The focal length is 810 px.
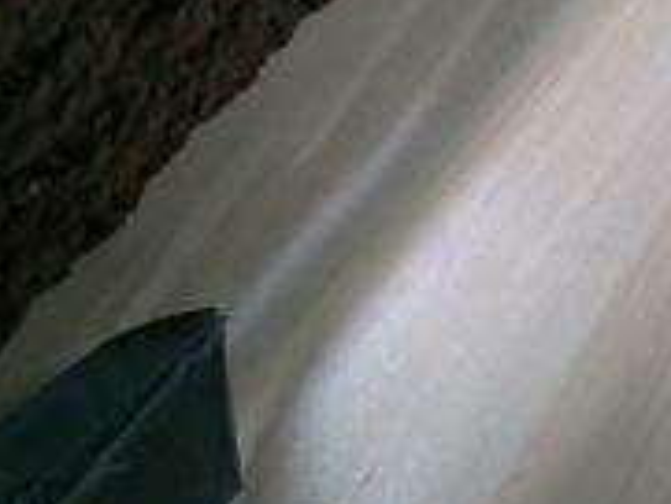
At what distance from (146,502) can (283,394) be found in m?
0.04

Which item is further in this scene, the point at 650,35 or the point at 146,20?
the point at 650,35

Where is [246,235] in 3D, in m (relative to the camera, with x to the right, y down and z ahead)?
(-0.013, -0.002, 0.130)

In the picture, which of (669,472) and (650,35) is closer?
(669,472)

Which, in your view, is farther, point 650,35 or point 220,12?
point 650,35

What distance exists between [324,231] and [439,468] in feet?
0.13

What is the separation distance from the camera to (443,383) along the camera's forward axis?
4.67 inches

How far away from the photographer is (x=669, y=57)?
0.14 m

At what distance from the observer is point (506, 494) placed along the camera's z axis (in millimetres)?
112

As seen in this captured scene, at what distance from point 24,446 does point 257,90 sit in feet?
0.27

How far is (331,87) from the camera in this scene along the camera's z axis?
0.455ft

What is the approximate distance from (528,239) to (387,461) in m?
0.04

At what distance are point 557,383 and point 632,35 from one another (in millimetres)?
67

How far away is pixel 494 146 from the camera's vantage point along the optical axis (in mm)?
133

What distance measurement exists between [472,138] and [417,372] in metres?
0.04

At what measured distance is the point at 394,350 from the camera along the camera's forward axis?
0.12 metres

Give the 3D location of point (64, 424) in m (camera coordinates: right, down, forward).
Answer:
(-0.022, 0.014, 0.072)

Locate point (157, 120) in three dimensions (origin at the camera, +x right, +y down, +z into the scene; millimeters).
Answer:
(-24, -18, 121)

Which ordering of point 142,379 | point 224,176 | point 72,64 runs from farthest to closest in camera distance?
point 224,176 > point 72,64 > point 142,379

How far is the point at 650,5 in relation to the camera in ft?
0.47

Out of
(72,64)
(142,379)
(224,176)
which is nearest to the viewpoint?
(142,379)

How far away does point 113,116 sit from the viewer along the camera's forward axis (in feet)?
0.38

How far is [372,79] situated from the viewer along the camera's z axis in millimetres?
139
